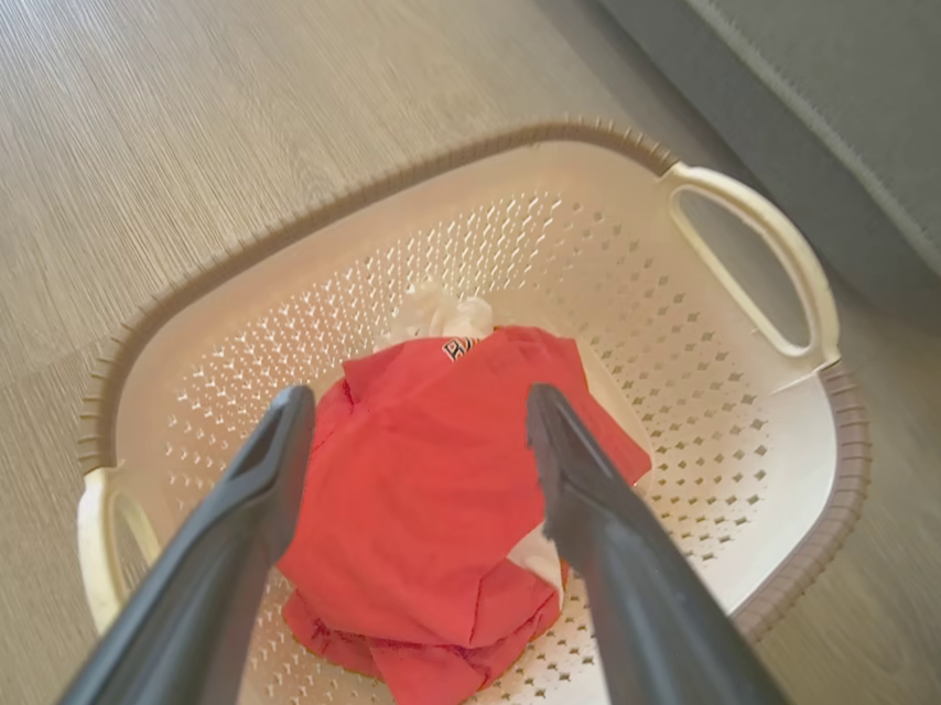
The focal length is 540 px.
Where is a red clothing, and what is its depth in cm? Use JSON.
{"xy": [418, 609], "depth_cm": 25.6}
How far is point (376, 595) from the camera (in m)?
0.26
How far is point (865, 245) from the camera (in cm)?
33.8
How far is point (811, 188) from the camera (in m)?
0.35
